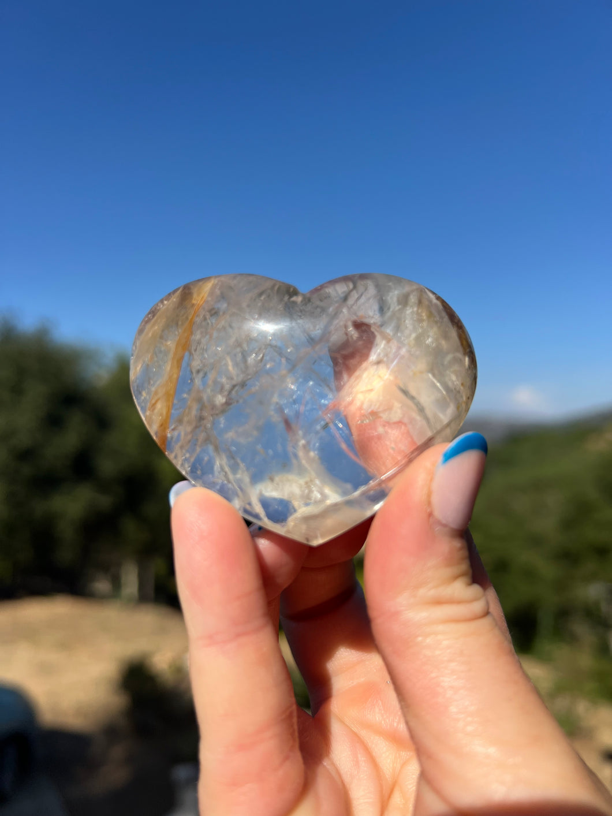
the polished quartz stone at column 302, row 391 depth from viewpoint (inches) = 4.4
the polished quartz stone at column 302, row 391 span across (inches) = 2.4
